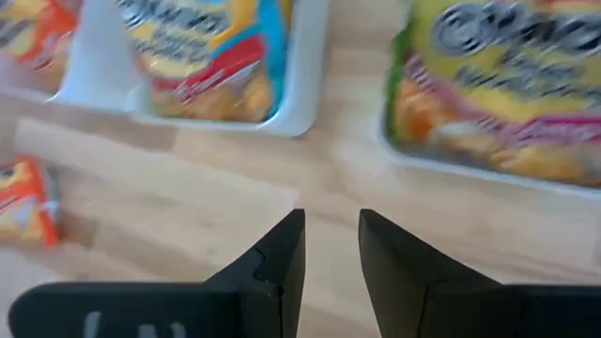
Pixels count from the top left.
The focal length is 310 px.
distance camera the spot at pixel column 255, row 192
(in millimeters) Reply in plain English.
Along the camera's viewing axis, the spot at pixel column 255, row 192 is 290 millimeters out.

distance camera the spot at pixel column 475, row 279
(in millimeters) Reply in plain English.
Along the camera's viewing axis, the spot at pixel column 475, row 279 is 61 millimeters out.

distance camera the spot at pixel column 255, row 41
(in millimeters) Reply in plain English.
Along the camera's viewing axis, the spot at pixel column 255, row 41 is 192 millimeters out.

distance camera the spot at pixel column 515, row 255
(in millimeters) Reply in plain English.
Along the camera's viewing axis, the spot at pixel column 515, row 255 is 219 millimeters out.

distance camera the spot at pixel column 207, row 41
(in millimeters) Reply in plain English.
Along the camera's viewing axis, the spot at pixel column 207, row 41 is 187 millimeters out.

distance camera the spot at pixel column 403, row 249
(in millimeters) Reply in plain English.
Along the camera's viewing axis, the spot at pixel column 403, row 249 is 74 millimeters out.

